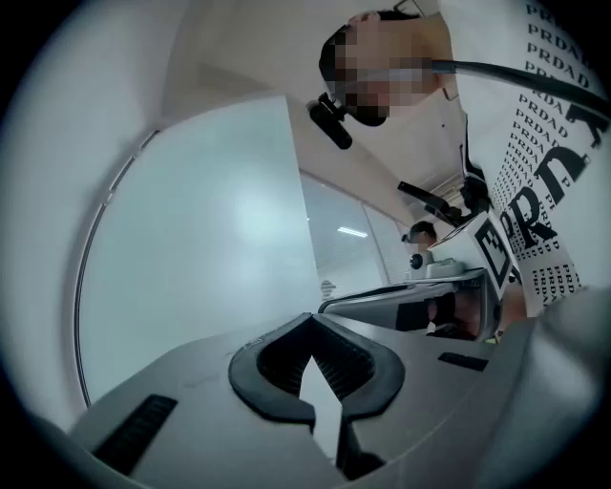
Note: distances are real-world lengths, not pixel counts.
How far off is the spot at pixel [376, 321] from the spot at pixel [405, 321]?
Approximately 0.021m
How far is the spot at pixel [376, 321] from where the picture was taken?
Approximately 0.087m
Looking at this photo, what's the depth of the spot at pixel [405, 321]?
Approximately 0.081m
